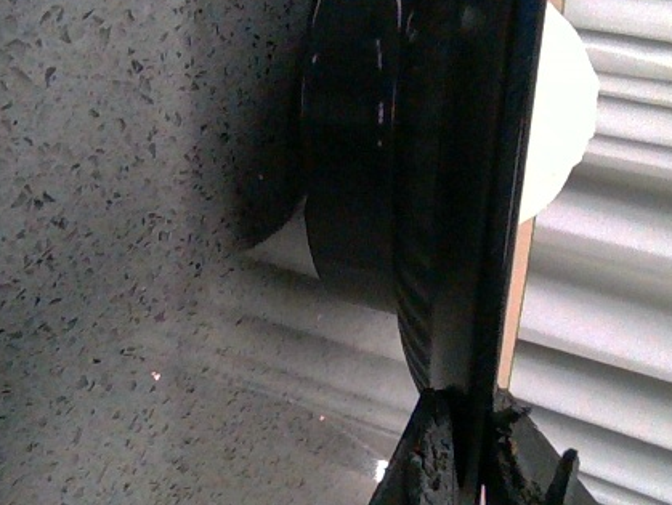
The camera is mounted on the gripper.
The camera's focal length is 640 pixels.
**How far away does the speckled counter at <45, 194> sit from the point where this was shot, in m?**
0.113 meters

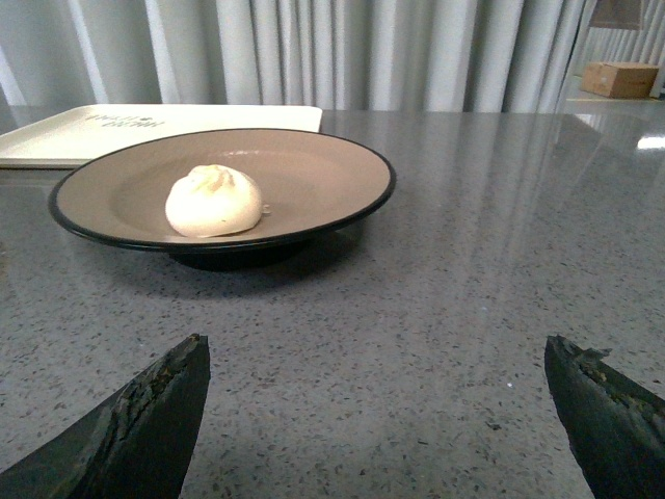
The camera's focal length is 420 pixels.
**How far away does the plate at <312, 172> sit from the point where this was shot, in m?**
0.335 meters

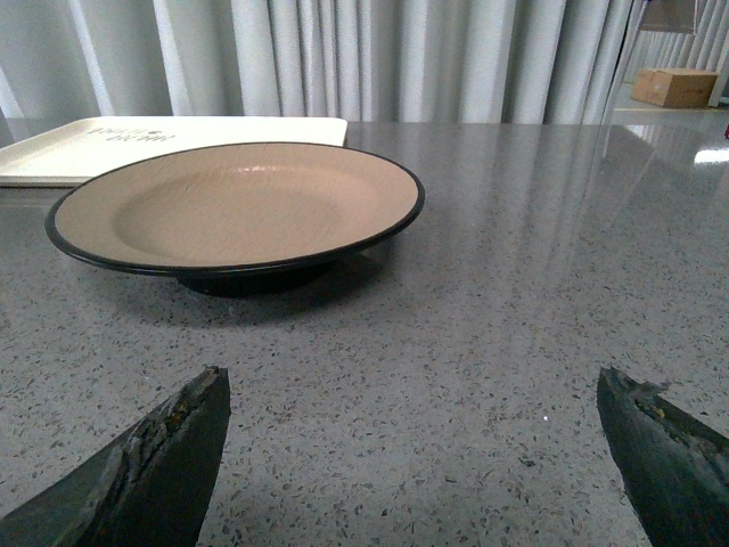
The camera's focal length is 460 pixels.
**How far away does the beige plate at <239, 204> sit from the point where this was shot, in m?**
0.341 meters

